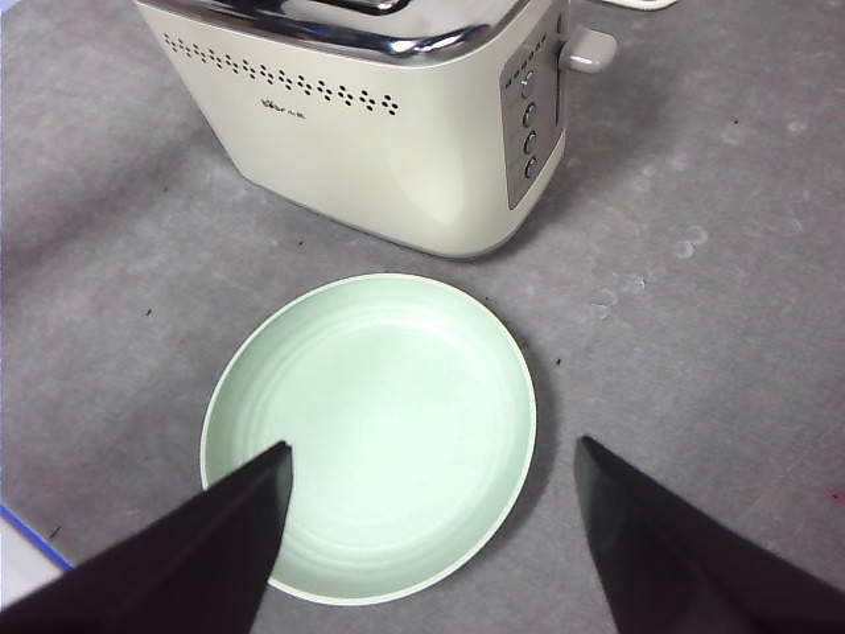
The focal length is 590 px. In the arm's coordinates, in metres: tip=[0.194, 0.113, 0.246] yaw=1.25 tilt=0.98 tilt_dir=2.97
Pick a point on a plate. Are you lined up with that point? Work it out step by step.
Plate: pixel (264, 383)
Spot straight below the gripper: (520, 618)
Error right in the image: about -0.150 m
Error up in the image: about 0.132 m
Image right, in the arm's axes = (cos(yaw), sin(yaw)) = (cos(1.25), sin(1.25)) = (0.315, 0.949)
Image up, in the arm's axes = (-sin(yaw), cos(yaw)) = (-0.949, 0.315)
Move = error right * image right + error up * image up = -0.150 * (0.315, 0.949) + 0.132 * (-0.949, 0.315) = (-0.173, -0.101) m
Goal = tip + move = (0.194, 0.113) + (-0.173, -0.101) = (0.021, 0.012) m
Distance to move = sqrt((-0.173)^2 + (-0.101)^2) = 0.200 m
Lined up (within 0.02 m)? 0.200 >= 0.02, so no
